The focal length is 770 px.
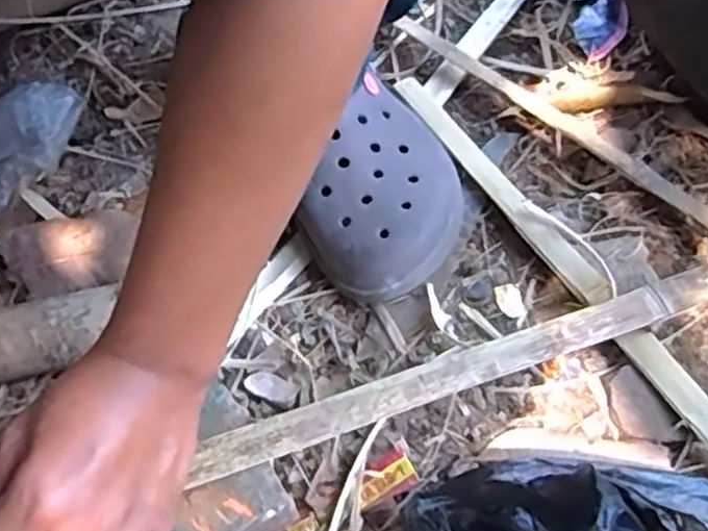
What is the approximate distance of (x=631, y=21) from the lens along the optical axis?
0.627 meters

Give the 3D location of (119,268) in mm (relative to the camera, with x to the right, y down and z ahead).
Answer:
(-154, 1, 511)

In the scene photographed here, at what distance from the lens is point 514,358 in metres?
0.431

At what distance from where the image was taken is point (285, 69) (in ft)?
0.929

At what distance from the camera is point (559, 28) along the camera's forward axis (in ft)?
2.033

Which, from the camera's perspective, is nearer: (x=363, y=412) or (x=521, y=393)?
(x=363, y=412)

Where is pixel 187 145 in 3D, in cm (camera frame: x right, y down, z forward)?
(-6.7, -4.9, 31.5)

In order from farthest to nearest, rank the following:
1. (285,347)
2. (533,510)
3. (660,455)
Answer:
(285,347) > (660,455) > (533,510)

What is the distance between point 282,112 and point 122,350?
0.137 metres

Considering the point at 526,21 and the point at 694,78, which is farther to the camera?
the point at 526,21

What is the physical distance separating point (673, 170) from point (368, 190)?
0.226 metres

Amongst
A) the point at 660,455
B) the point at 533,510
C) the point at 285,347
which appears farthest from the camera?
the point at 285,347

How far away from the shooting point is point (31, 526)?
323 mm

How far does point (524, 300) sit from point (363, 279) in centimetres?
11.1

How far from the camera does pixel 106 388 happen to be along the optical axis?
35.3 cm

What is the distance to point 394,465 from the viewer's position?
1.481 ft

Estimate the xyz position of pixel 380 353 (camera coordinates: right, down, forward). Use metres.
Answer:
(0.018, 0.056, 0.500)

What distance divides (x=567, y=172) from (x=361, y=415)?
26.0 cm

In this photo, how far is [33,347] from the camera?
18.30 inches

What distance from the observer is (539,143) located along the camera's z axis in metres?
0.568

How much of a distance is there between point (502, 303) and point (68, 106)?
33.0 cm

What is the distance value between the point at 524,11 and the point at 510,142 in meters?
0.129
